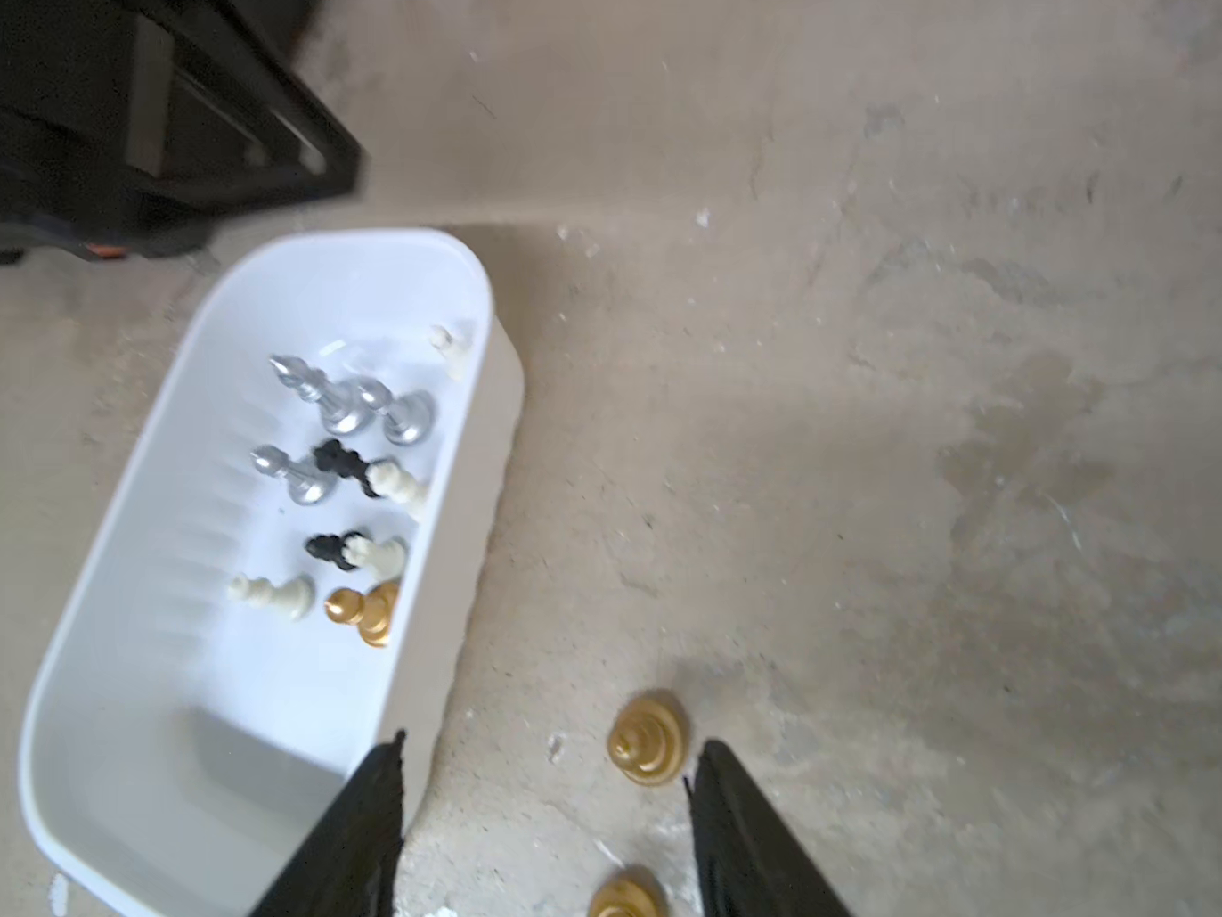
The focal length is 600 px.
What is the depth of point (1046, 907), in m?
0.17
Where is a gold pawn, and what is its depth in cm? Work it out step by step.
Pixel: (650, 731)
Edges: (621, 770), (680, 711)
Apparent size = sqrt((680 - 621)^2 + (770 - 711)^2) = 83 px
Real size ≈ 2.7 cm
Distance = focal length * real size / apparent size = 600 * 2.7 / 83 = 19.5 cm
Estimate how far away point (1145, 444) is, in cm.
19.4
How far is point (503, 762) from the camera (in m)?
0.23
